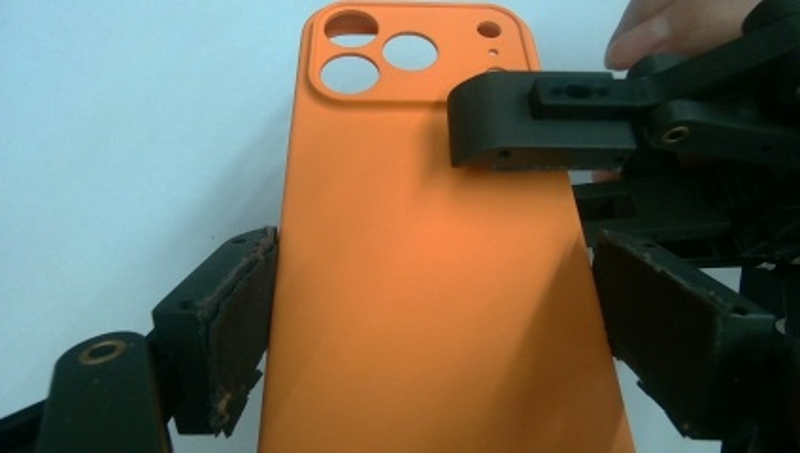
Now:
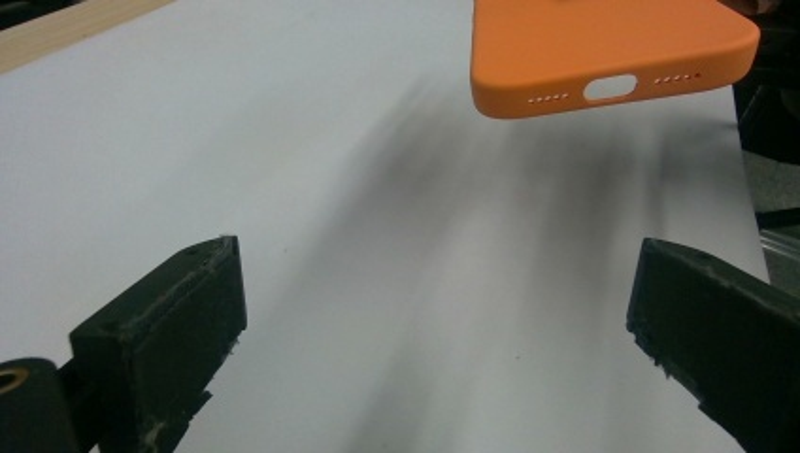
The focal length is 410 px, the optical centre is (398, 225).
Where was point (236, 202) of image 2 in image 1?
[158, 173]
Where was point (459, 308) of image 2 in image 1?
hidden
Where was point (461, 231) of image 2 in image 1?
hidden
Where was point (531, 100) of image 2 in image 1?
moved
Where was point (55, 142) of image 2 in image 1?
out of view
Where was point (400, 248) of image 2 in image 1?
hidden
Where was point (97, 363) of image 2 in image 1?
on the gripper
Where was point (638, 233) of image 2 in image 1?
hidden
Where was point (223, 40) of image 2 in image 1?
out of view
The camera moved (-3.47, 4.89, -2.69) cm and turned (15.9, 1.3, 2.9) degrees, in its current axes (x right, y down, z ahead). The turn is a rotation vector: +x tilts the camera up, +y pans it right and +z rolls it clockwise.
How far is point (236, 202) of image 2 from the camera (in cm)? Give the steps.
Same point in image 1: (158, 173)
Lens distortion: small
With the camera's turn undone = (158, 173) rotated by (-15.9, -1.3, -2.9) degrees = (144, 300)
Disparity in y = 300 − 202 = 98 px
Pixels from centre = 300 − 225 = 75 px
Depth = (focal length × move down − pixels from centre × move ahead) ÷ disparity = (410 × 4.89 − 75 × (-2.69)) ÷ 98 = (2004.9 − (-201.75)) ÷ 98 = 2206.65 ÷ 98 = 22.5 cm
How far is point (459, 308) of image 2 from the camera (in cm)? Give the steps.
Same point in image 1: hidden, so can't triangulate
Estimated depth ≈ 19.9 cm
